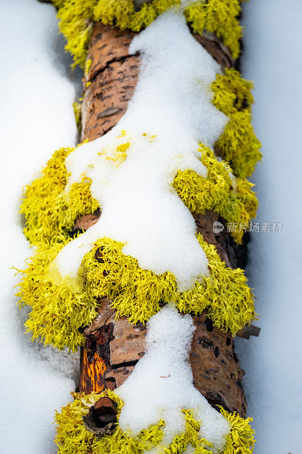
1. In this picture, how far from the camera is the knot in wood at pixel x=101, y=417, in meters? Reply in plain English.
Looking through the camera, the knot in wood at pixel x=101, y=417 is about 0.489 meters away.
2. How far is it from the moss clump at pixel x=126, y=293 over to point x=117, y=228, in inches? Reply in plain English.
The straight-line distance between the moss clump at pixel x=126, y=293 and point x=117, y=228 is 2.7 inches.
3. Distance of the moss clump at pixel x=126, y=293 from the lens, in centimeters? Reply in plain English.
Along the camera's viewing axis, the moss clump at pixel x=126, y=293 is 56.7 centimeters out.
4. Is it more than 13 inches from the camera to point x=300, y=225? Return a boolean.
true
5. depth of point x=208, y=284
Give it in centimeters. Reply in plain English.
The camera sees point x=208, y=284 at a depth of 57.4 centimeters.
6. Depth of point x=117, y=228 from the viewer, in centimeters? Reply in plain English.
Along the camera's viewing axis, point x=117, y=228 is 59.3 centimeters out.
